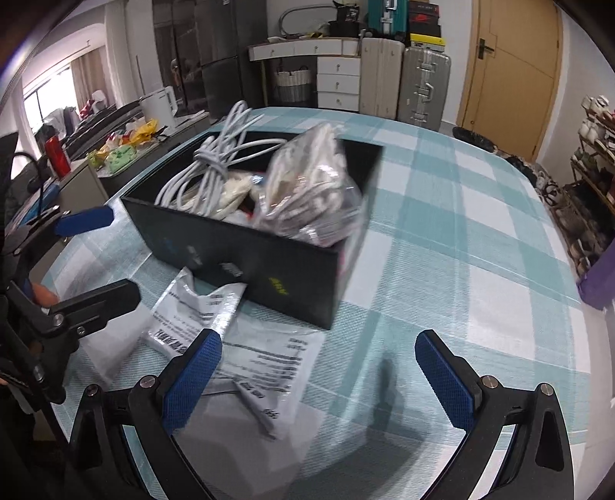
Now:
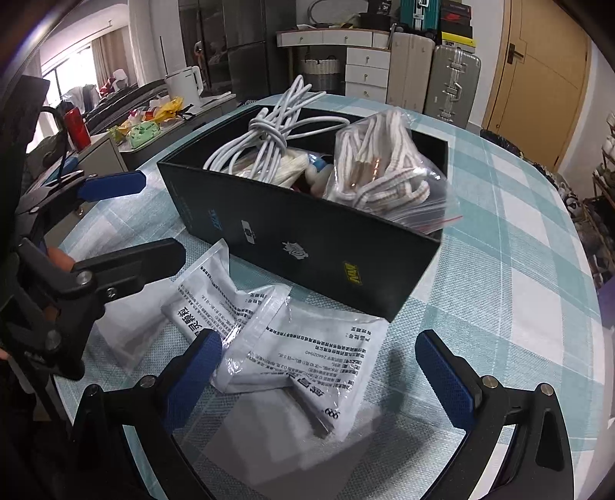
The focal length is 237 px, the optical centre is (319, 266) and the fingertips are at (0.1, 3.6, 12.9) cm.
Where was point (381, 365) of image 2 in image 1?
[320, 371]
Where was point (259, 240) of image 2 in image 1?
[204, 261]
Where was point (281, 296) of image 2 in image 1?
[229, 311]
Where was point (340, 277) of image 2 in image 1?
[273, 291]
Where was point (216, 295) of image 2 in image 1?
[186, 311]
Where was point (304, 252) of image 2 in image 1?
[239, 270]
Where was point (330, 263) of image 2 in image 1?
[261, 278]
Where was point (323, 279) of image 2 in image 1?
[263, 293]
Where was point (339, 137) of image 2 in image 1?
[274, 157]
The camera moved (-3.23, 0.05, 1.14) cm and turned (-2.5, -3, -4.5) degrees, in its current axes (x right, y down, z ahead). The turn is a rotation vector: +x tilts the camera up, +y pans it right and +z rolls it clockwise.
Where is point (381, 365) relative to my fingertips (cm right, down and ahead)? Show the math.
In image 1: (320, 371)
Lens distortion: too large to triangulate
Depth ≈ 12.3 cm
Right of the camera ≈ 3.6 cm
Down from the camera ≈ 5.6 cm
Offset = (right, down, depth) - fingertips = (3.6, 5.6, 12.3) - (0.1, 3.6, 12.9) = (3.5, 2.0, -0.6) cm
Is that point where the fingertips would close? maybe
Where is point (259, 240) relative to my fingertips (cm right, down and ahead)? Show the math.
In image 1: (204, 261)
Lens distortion: too large to triangulate
Depth ≈ 13.6 cm
Right of the camera = (x - centre x) · depth / focal length = (259 - 319) · 13.6 / 237 = -3.4 cm
Down from the camera = (y - centre y) · depth / focal length = (240 - 266) · 13.6 / 237 = -1.5 cm
Offset = (right, down, depth) - fingertips = (-3.4, -1.5, 13.6) - (0.1, 3.6, 12.9) = (-3.5, -5.1, 0.7) cm
Is that point where the fingertips would close? no
